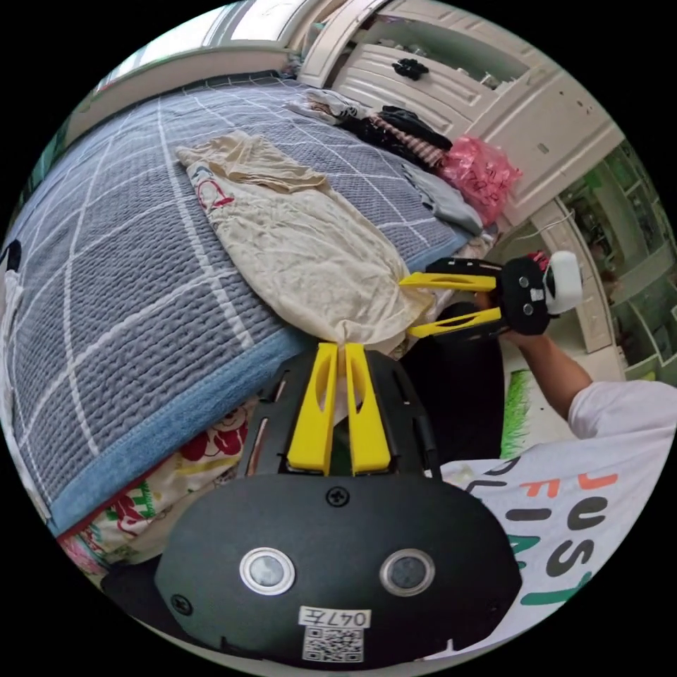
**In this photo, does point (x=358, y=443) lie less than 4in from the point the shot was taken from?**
Yes.

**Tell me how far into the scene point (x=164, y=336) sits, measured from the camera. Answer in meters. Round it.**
0.13m.

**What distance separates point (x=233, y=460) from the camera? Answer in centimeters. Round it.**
14cm.

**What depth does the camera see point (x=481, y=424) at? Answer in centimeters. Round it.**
26cm.

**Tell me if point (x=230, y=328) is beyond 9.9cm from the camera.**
Yes.

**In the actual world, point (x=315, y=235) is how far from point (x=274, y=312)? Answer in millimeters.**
122mm.

